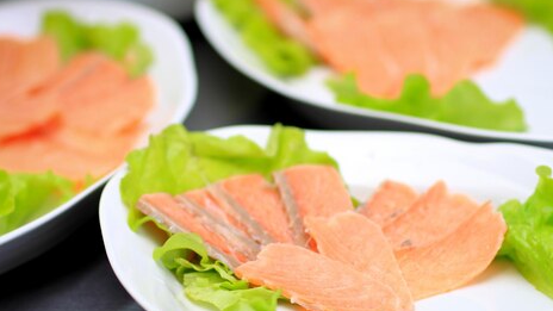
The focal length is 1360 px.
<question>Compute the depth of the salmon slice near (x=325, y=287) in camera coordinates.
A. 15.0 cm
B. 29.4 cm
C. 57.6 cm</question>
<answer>C</answer>
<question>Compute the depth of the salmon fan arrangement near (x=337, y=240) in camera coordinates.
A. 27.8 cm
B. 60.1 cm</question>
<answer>B</answer>
